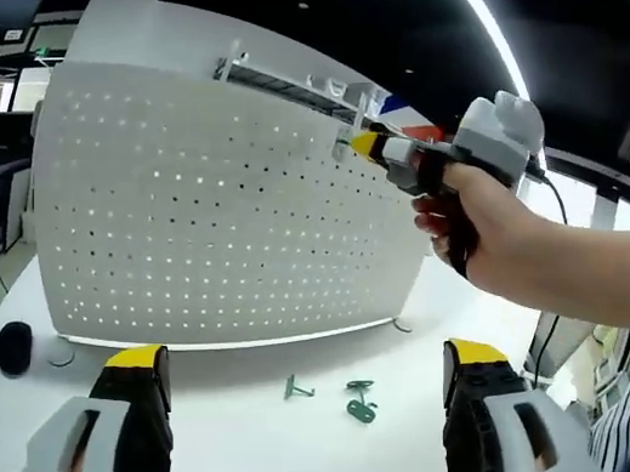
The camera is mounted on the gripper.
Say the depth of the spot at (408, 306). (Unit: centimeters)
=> About 69.8 centimeters from the camera.
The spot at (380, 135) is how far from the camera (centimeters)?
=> It's 23.0 centimeters away.
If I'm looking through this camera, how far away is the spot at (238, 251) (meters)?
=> It's 0.325 meters away.
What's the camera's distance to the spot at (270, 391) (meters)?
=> 0.313 meters.
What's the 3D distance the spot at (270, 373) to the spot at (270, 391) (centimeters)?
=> My estimate is 3.7 centimeters.
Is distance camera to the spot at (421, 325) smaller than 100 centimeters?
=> Yes.
